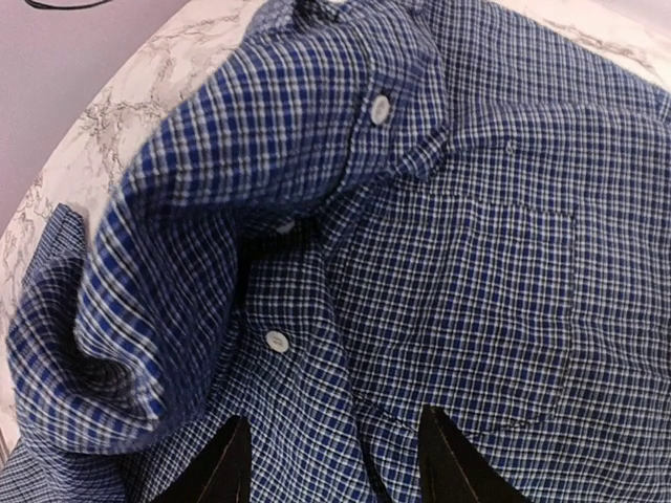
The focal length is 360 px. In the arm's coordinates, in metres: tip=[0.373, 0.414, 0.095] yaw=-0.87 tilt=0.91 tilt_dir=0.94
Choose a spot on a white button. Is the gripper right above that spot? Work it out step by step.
White button: pixel (381, 110)
Where the gripper would land: (376, 418)
Offset right in the image ≈ 0.021 m
Offset up in the image ≈ 0.137 m
Image right, in the arm's axes = (cos(yaw), sin(yaw)) = (cos(-0.87), sin(-0.87)) = (0.645, -0.764)
Image up, in the arm's axes = (-sin(yaw), cos(yaw)) = (0.764, 0.645)
Move = offset right · image right + offset up · image up = 0.021 · (0.645, -0.764) + 0.137 · (0.764, 0.645) = (0.118, 0.072) m
New position = tip + move = (0.373, 0.414) + (0.118, 0.072) = (0.491, 0.486) m
Length of the move = √(0.118² + 0.072²) = 0.138 m
Lined up (within 0.02 m)? 0.138 ≥ 0.02, so no
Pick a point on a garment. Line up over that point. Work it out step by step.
Garment: pixel (464, 168)
Where the gripper would land: (376, 418)
Offset right in the image ≈ 0.061 m
Offset up in the image ≈ 0.132 m
Image right, in the arm's axes = (cos(yaw), sin(yaw)) = (cos(-0.87), sin(-0.87)) = (0.645, -0.764)
Image up, in the arm's axes = (-sin(yaw), cos(yaw)) = (0.764, 0.645)
Move = offset right · image right + offset up · image up = 0.061 · (0.645, -0.764) + 0.132 · (0.764, 0.645) = (0.140, 0.039) m
New position = tip + move = (0.373, 0.414) + (0.140, 0.039) = (0.513, 0.453) m
Length of the move = √(0.140² + 0.039²) = 0.145 m
Lined up already (within 0.02 m)? 0.145 ≥ 0.02, so no
